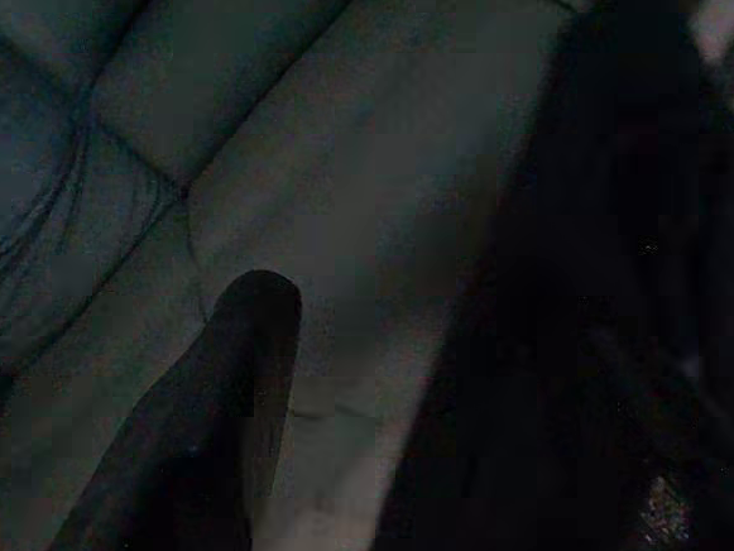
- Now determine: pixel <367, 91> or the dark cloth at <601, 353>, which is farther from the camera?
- Pixel <367, 91>.
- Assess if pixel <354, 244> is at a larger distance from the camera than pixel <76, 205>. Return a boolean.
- False
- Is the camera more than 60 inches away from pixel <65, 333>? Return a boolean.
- False
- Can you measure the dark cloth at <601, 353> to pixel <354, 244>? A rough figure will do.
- 19 inches.
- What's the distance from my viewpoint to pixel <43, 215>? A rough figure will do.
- 34 inches.
